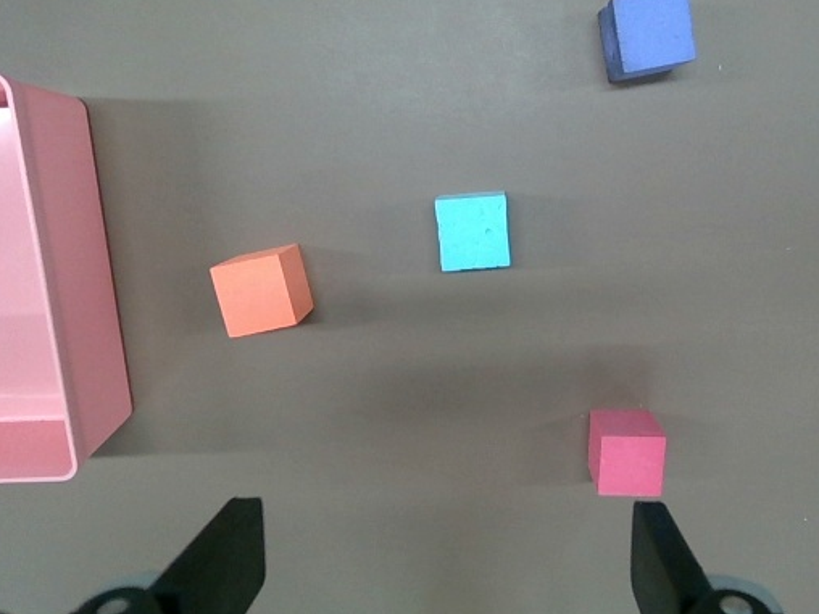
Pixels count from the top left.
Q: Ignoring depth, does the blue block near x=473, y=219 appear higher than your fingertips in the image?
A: Yes.
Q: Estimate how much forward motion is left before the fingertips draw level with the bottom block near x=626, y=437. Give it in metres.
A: 0.383 metres.
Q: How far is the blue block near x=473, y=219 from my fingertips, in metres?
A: 0.366 metres.
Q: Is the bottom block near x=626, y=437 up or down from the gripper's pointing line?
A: Down.
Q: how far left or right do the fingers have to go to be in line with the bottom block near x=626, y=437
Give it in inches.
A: Right by 5.1 inches.
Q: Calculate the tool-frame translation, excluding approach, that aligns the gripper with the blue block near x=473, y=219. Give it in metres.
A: Left by 0.004 metres, up by 0.080 metres.
